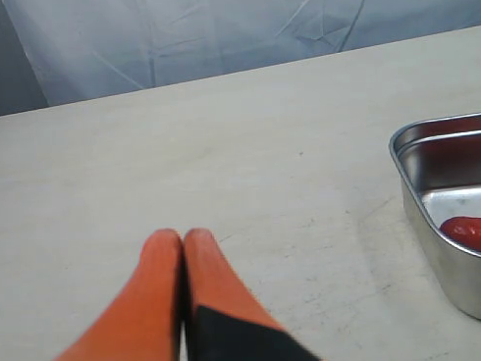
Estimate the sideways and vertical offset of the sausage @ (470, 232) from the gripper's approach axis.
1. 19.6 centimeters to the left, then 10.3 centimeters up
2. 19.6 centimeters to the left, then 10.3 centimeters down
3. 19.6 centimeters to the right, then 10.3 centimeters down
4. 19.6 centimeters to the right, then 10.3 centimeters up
3. 19.6 centimeters to the right, then 10.3 centimeters down
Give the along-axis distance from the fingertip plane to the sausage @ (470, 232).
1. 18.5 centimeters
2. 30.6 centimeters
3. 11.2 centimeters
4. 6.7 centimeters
1. 18.5 centimeters
